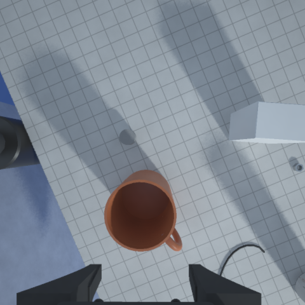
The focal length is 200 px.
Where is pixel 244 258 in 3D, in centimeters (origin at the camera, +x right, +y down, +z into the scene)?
(15.9, 18.2, 34.1)

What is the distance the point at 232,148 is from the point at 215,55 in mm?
159

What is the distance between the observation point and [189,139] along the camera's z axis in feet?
1.109

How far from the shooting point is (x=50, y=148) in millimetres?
346

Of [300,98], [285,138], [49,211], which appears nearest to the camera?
[285,138]

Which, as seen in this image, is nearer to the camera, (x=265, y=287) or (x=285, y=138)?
(x=285, y=138)

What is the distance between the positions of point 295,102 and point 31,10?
1.537ft

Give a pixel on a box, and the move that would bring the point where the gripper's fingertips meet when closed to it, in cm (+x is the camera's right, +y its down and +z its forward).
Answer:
(273, 123), offset (15.2, -11.8, 10.2)

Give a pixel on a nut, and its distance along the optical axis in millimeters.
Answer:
(300, 168), 330 millimeters

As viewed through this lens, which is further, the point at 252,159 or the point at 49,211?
the point at 49,211

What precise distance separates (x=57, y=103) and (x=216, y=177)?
297mm

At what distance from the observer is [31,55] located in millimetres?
343

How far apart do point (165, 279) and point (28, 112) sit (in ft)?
1.217

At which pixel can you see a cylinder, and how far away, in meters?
(127,137), 0.321 meters

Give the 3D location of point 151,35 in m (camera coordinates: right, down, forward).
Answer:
(-0.001, -0.195, 0.335)

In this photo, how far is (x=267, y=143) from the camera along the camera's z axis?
0.334 meters

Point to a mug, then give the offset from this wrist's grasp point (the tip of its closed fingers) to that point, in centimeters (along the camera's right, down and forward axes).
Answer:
[142, 213], offset (-1.1, 2.0, 20.1)

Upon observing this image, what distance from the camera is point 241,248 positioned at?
1.116 feet

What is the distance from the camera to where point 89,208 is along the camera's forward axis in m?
0.347

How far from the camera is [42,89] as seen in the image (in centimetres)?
34.4

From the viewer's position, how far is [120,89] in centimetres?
34.0
